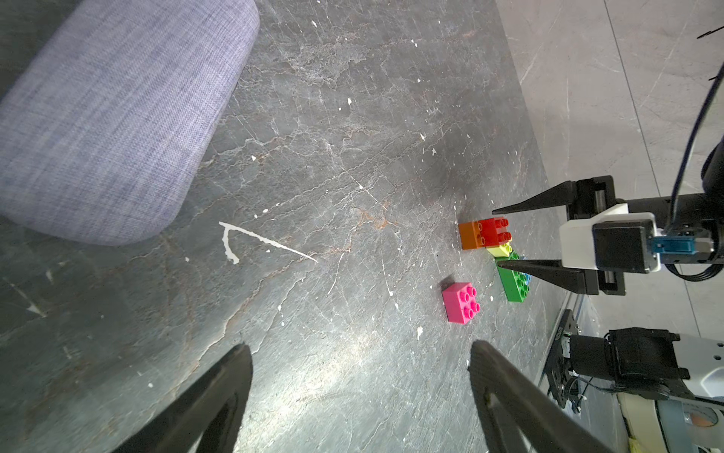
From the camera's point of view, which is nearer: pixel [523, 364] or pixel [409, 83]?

Pixel [409, 83]

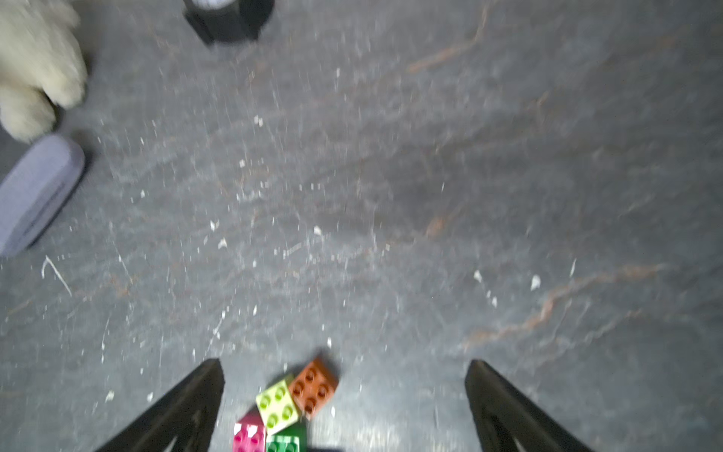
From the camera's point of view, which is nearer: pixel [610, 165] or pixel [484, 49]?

Pixel [610, 165]

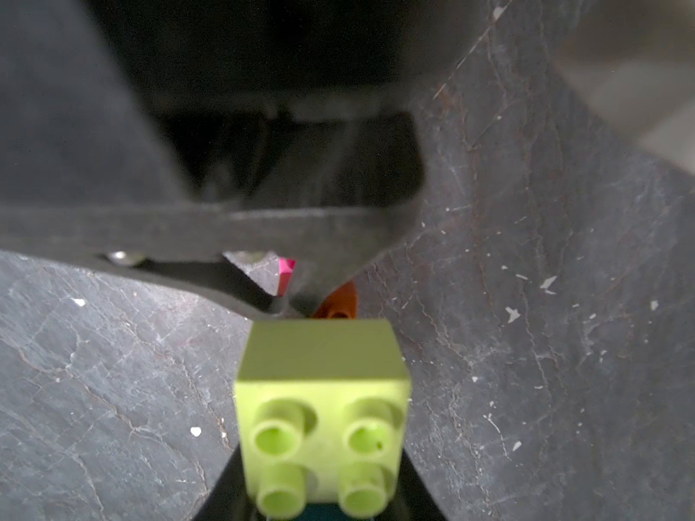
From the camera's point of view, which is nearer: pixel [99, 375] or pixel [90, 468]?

Pixel [99, 375]

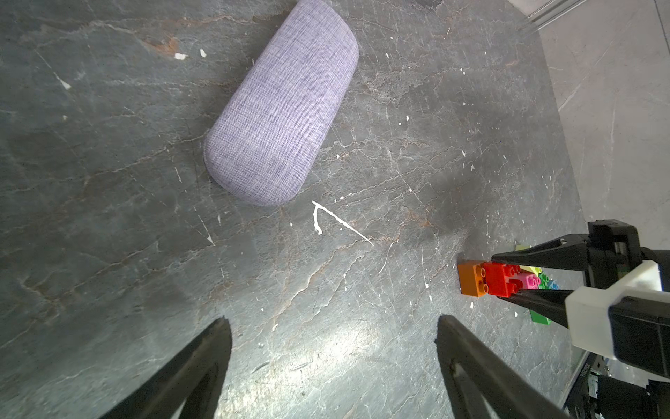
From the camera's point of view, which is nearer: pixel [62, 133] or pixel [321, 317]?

Pixel [62, 133]

